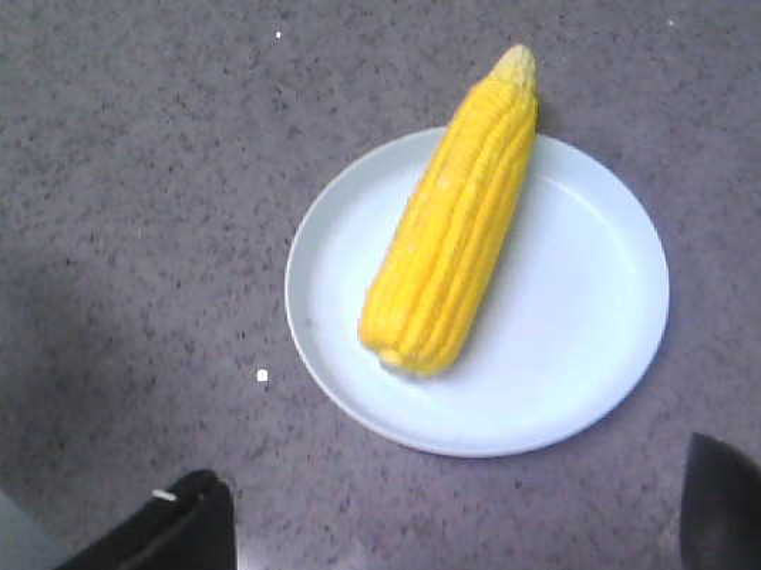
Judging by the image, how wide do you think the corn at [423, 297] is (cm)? Somewhere near 4.7 cm.
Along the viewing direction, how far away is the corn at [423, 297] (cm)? It's roughly 30.3 cm from the lens.
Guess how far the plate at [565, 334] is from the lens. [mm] Roughly 345 mm from the viewpoint.
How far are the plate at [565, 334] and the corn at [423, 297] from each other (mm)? Around 82 mm.
